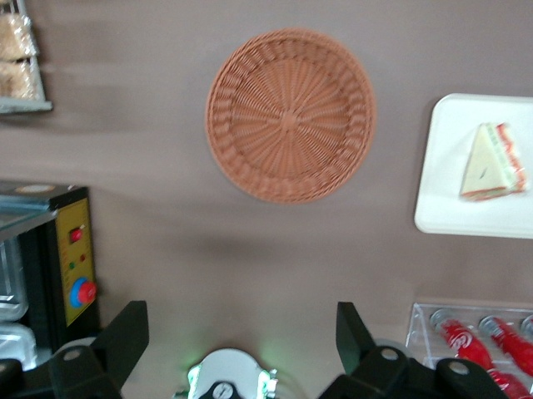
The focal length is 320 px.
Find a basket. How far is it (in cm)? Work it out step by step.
Location: (291, 115)
Endpoints: (290, 29), (290, 202)
Span in the image = 202 - 29 = 173 px
Actual span ~ 28.9 cm
Distance from the camera = focal length * actual span / span in the image = 320 * 28.9 / 173 = 53.5 cm
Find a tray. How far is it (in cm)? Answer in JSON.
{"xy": [454, 166], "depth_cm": 62.1}
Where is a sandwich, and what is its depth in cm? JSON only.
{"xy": [493, 162], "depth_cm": 56.6}
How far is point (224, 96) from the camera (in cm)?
57.2
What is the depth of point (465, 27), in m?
0.561
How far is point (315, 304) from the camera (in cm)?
70.7
